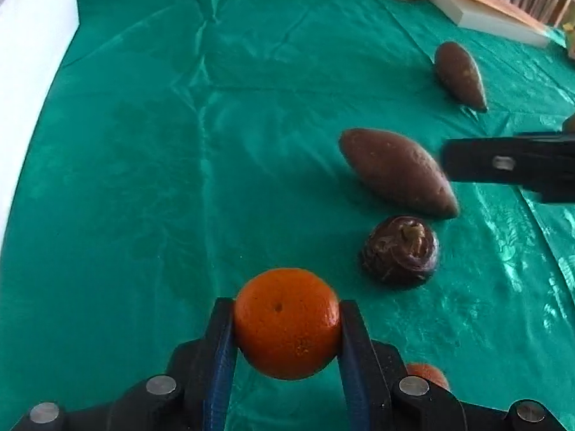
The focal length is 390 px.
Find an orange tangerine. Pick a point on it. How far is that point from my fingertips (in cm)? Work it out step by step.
Where the fingertips would meet: pixel (283, 312), depth ≈ 13.1 cm
Orange tangerine: pixel (287, 324), depth ≈ 10.5 cm
Forward = object depth − fingertip depth = 10.5 − 13.1 = -2.6 cm
Right of the fingertips ≈ 0.1 cm
Down from the fingertips ≈ -0.3 cm
Distance = √(forward² + right² + down²) = √((-2.6)² + 0.1² + (-0.3)²) = 2.6 cm
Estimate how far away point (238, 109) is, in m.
0.277
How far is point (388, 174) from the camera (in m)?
0.228
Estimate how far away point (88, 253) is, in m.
0.190
